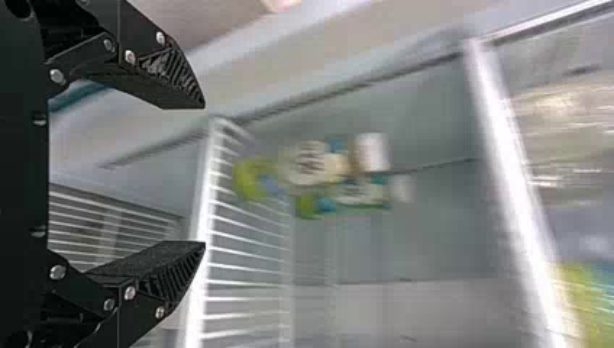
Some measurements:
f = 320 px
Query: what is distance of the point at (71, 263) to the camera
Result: 62.6 cm
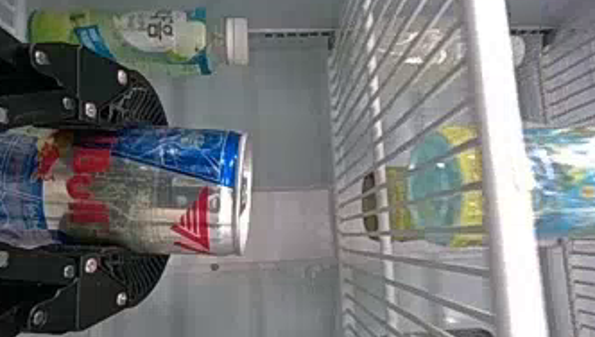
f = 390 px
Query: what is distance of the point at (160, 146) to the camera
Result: 15.3 cm
